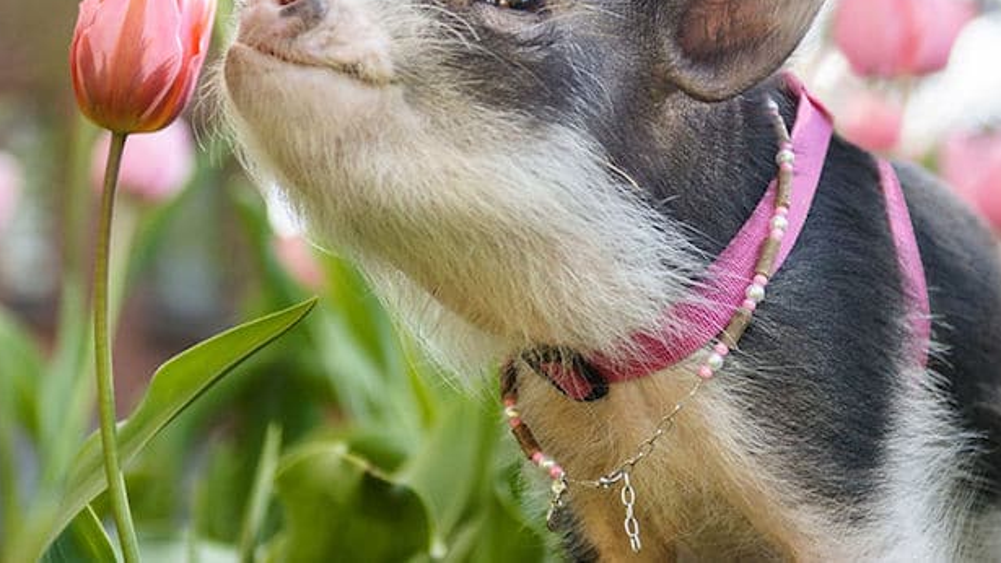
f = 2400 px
Along the viewing direction, how far away is the tulip at pixel column 140, row 43? -> 72.3 centimetres
